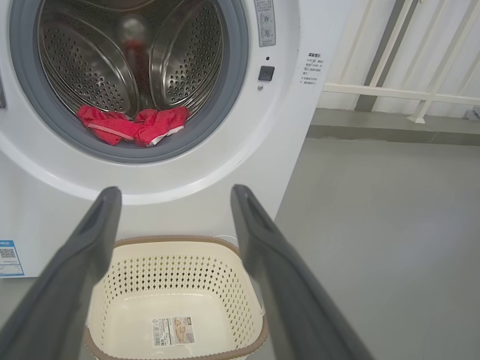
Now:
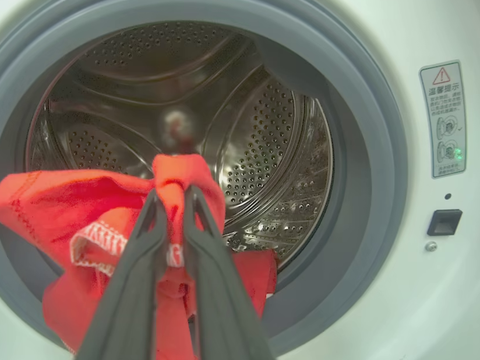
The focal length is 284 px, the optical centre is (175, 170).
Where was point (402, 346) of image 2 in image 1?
[248, 146]
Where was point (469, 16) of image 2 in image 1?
out of view
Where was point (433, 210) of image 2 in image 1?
[260, 66]
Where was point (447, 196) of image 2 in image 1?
[267, 58]
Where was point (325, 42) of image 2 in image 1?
out of view
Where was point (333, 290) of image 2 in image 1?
[213, 109]
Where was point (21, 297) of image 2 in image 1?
[41, 105]
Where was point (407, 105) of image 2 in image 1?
[246, 5]
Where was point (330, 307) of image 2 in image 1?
[212, 120]
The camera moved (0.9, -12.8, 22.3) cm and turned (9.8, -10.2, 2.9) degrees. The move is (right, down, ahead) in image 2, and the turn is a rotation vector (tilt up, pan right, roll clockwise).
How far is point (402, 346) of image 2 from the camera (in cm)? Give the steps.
Same point in image 1: (248, 146)
Lens distortion: too large to triangulate
Depth by eye: about 24.9 cm
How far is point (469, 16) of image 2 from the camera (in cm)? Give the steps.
Same point in image 1: out of view, so can't triangulate
Depth by eye: about 15.2 cm
